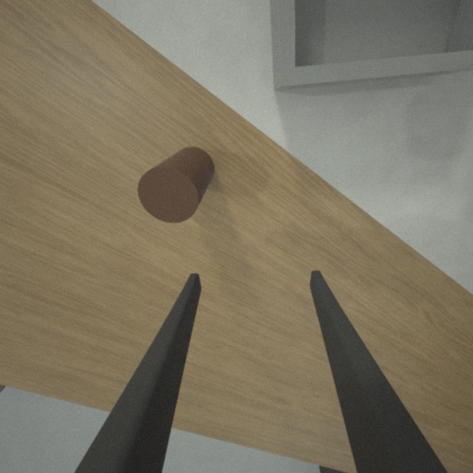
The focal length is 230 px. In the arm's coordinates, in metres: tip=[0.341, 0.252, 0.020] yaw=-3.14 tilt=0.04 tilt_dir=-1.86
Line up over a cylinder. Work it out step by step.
Cylinder: pixel (176, 185)
Spot straight below the gripper: (253, 225)
Gap right in the image ≈ -0.037 m
Gap up in the image ≈ 0.052 m
Image right, in the arm's axes = (cos(yaw), sin(yaw)) = (cos(-3.14), sin(-3.14)) = (-1.000, -0.002)
Image up, in the arm's axes = (-sin(yaw), cos(yaw)) = (0.002, -1.000)
Move = gap right · image right + gap up · image up = -0.037 · (-1.000, -0.002) + 0.052 · (0.002, -1.000) = (0.037, -0.052) m
Target = tip + move = (0.341, 0.252) + (0.037, -0.052) = (0.378, 0.200) m
Length of the move = √(0.037² + (-0.052)²) = 0.064 m
Already lined up (within 0.02 m)? 0.064 ≥ 0.02, so no
